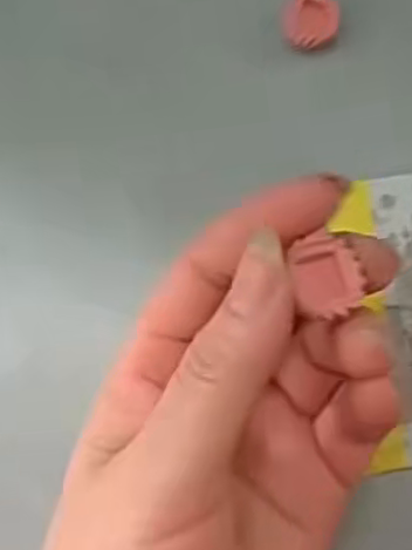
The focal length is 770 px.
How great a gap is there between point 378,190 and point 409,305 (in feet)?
0.125

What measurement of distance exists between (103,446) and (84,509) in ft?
0.051

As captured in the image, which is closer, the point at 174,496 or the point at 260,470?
the point at 174,496

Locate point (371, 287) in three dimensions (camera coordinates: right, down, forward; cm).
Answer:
(3.9, 0.3, 18.2)

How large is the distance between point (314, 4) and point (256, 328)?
0.134 metres

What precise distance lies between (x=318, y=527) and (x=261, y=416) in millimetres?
33

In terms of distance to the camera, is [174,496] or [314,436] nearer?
[174,496]

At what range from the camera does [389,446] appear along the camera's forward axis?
0.756ft

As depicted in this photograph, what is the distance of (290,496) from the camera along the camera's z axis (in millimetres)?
208

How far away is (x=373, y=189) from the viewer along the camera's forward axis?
247 millimetres

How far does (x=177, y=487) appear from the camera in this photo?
17.2 cm

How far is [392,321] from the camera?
0.785 feet

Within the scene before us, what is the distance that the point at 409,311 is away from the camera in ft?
0.784

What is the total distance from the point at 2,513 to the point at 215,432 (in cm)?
10.1

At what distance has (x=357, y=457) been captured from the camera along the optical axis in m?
0.211

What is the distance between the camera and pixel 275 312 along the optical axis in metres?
0.175

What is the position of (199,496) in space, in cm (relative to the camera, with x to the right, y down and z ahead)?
(-0.1, 4.9, 17.5)

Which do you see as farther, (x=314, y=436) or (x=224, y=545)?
(x=314, y=436)

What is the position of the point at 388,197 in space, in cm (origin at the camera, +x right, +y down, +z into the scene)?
(5.9, -2.5, 24.7)

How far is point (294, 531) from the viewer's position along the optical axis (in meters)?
0.207

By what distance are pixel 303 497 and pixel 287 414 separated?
0.022 metres
